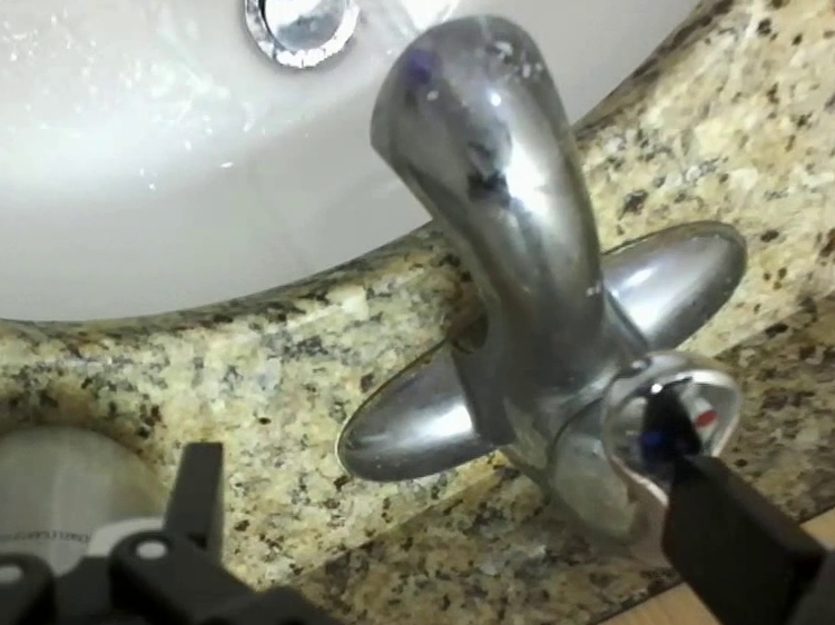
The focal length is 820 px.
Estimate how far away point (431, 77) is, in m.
0.174
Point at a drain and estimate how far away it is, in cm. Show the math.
Pixel: (302, 12)
Edges: (245, 23), (357, 23)
Span in pixels = 357 - 245 = 112 px
True span ≈ 3.3 cm
Distance = focal length × true span / span in pixels = 820 × 3.3 / 112 = 24.2 cm
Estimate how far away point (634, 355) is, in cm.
22.5
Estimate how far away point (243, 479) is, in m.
0.308
